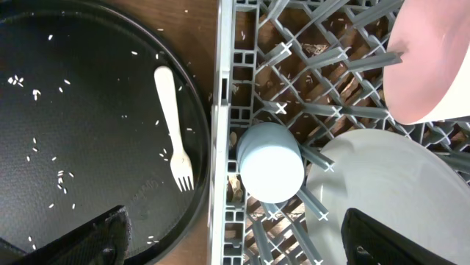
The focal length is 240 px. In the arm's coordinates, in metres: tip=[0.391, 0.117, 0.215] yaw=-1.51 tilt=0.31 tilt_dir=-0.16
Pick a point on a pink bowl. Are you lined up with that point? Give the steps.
Pink bowl: at (427, 82)
Spot straight below the gripper: (224, 154)
Error right in the picture ~ 0.162 m
Error up in the picture ~ 0.063 m
Picture right, in the arm's axes = (cos(yaw), sin(yaw)) = (cos(-1.51), sin(-1.51)) = (0.061, -0.998)
Picture up, in the arm's axes = (-sin(yaw), cos(yaw)) = (0.998, 0.061)
Move = error right * picture right + error up * picture up = 0.162 * (0.061, -0.998) + 0.063 * (0.998, 0.061) = (0.073, -0.158) m
Target = tip + move = (0.391, 0.117) + (0.073, -0.158) = (0.464, -0.041) m
Length of the move = sqrt(0.073**2 + (-0.158)**2) = 0.174 m
Lined up (within 0.02 m)? 0.174 >= 0.02, so no
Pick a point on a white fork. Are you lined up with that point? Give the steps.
White fork: at (180, 162)
Spot straight below the gripper: (224, 154)
Error right in the picture ~ -0.053 m
Error up in the picture ~ -0.031 m
Picture right, in the arm's axes = (cos(yaw), sin(yaw)) = (cos(-1.51), sin(-1.51)) = (0.061, -0.998)
Picture up, in the arm's axes = (-sin(yaw), cos(yaw)) = (0.998, 0.061)
Move = error right * picture right + error up * picture up = -0.053 * (0.061, -0.998) + (-0.031) * (0.998, 0.061) = (-0.034, 0.051) m
Target = tip + move = (0.391, 0.117) + (-0.034, 0.051) = (0.357, 0.168) m
Length of the move = sqrt((-0.034)**2 + 0.051**2) = 0.061 m
Lined up (within 0.02 m)? 0.061 >= 0.02, so no
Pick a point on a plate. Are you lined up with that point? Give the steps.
Plate: at (391, 180)
Spot straight below the gripper: (224, 154)
Error right in the picture ~ 0.156 m
Error up in the picture ~ -0.026 m
Picture right, in the arm's axes = (cos(yaw), sin(yaw)) = (cos(-1.51), sin(-1.51)) = (0.061, -0.998)
Picture up, in the arm's axes = (-sin(yaw), cos(yaw)) = (0.998, 0.061)
Move = error right * picture right + error up * picture up = 0.156 * (0.061, -0.998) + (-0.026) * (0.998, 0.061) = (-0.016, -0.157) m
Target = tip + move = (0.391, 0.117) + (-0.016, -0.157) = (0.375, -0.040) m
Length of the move = sqrt((-0.016)**2 + (-0.157)**2) = 0.158 m
Lined up (within 0.02 m)? 0.158 >= 0.02, so no
